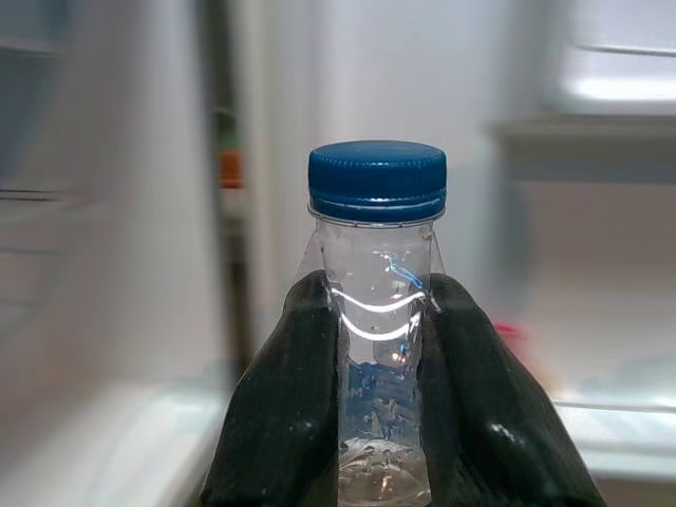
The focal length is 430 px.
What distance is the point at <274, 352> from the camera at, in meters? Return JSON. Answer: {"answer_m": 0.068}
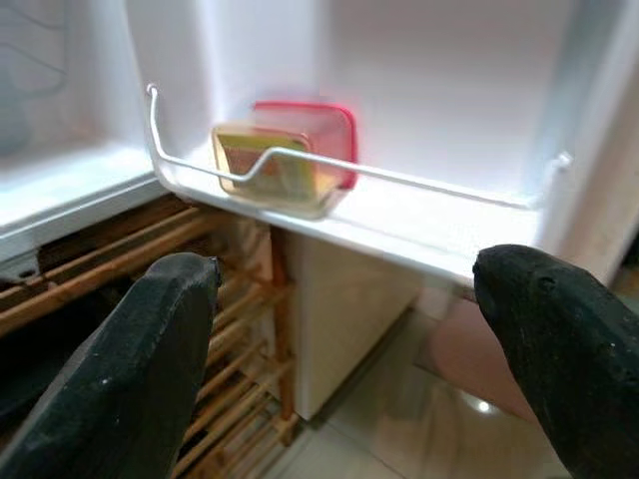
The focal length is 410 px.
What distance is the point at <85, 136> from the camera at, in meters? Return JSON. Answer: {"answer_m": 0.527}
